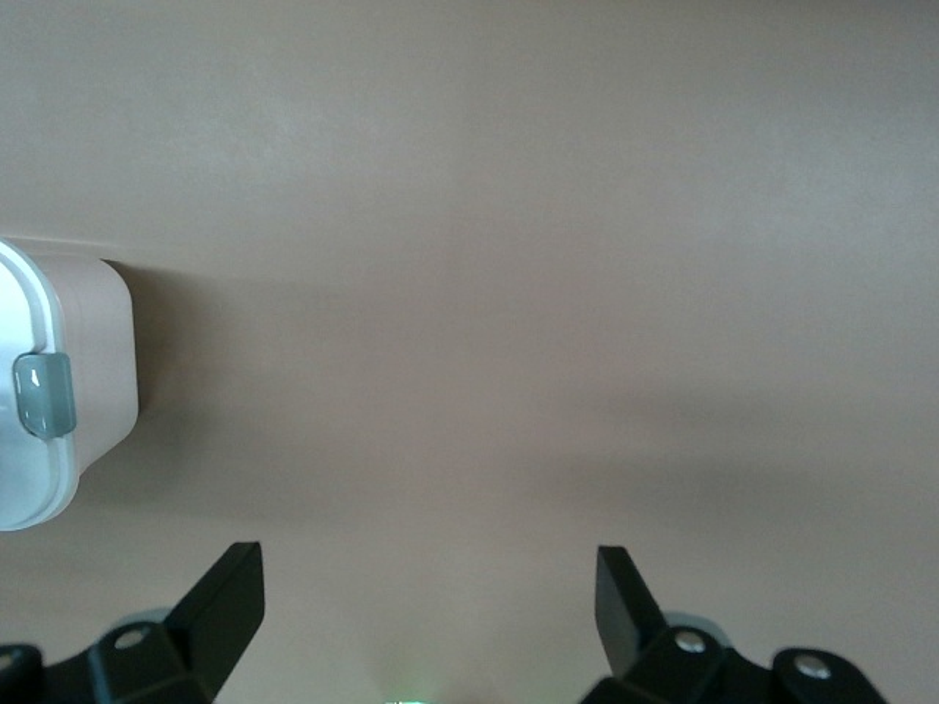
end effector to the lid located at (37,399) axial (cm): 25.2
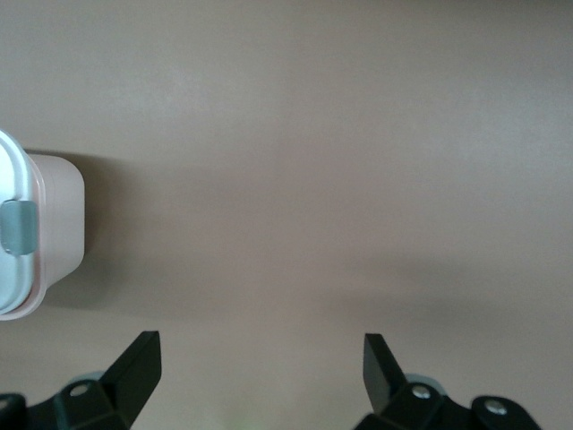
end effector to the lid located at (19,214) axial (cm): 24.8
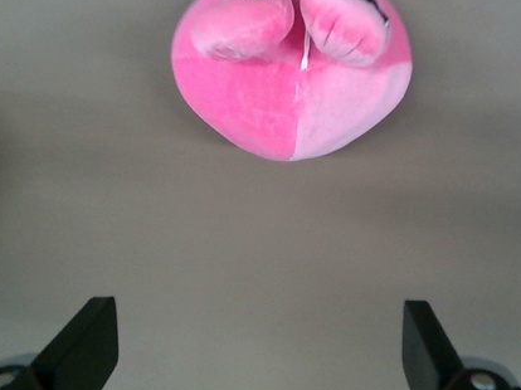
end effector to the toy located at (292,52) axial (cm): 15.2
